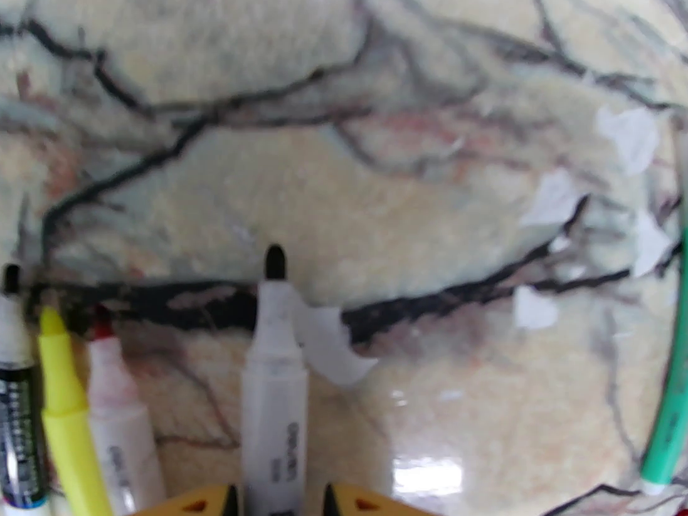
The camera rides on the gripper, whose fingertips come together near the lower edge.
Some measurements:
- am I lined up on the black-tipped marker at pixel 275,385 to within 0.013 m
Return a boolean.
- False
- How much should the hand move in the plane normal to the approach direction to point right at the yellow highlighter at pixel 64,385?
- 0.047 m left, 0.022 m up
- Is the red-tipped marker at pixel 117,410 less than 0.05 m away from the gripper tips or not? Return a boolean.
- True
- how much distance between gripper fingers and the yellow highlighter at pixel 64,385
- 0.053 m
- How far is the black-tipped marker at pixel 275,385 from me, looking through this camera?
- 0.083 m
